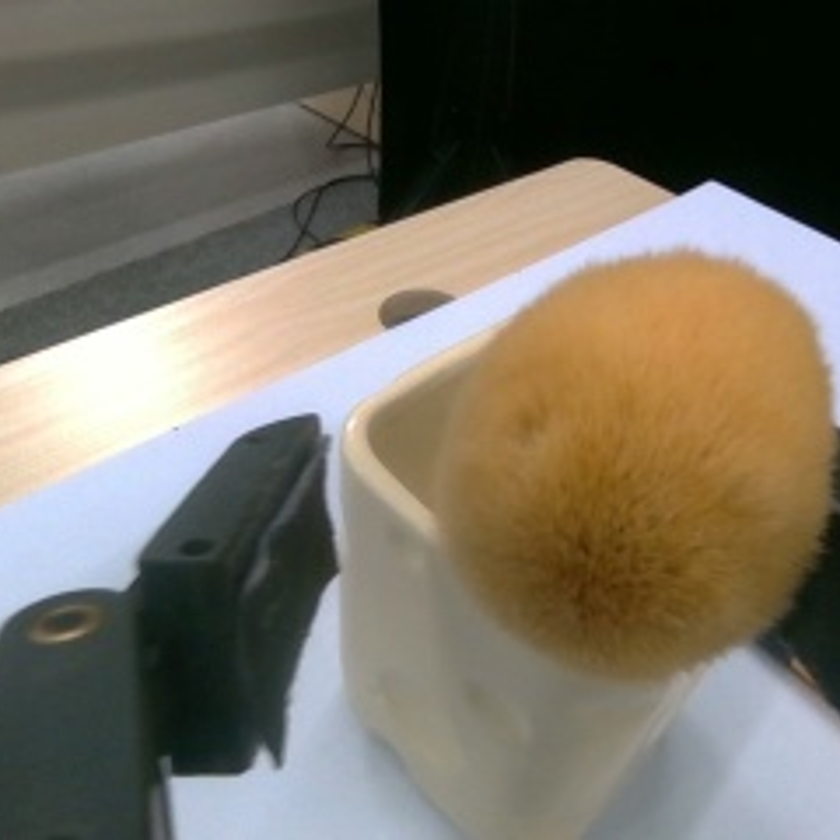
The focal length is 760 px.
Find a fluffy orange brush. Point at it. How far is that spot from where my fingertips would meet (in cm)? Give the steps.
Where the fingertips would meet: pixel (531, 470), depth ~ 11.4 cm
Fluffy orange brush: pixel (638, 456), depth ~ 6.5 cm
Forward = object depth - fingertip depth = 6.5 - 11.4 = -4.9 cm
Right of the fingertips ~ 0.5 cm
Down from the fingertips ~ -0.4 cm
Total distance = sqrt(forward**2 + right**2 + down**2) = sqrt((-4.9)**2 + 0.5**2 + (-0.4)**2) = 4.9 cm
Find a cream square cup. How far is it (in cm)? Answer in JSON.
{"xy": [519, 736], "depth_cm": 14.7}
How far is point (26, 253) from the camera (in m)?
1.451
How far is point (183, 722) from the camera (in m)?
0.074
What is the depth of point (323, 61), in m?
1.587
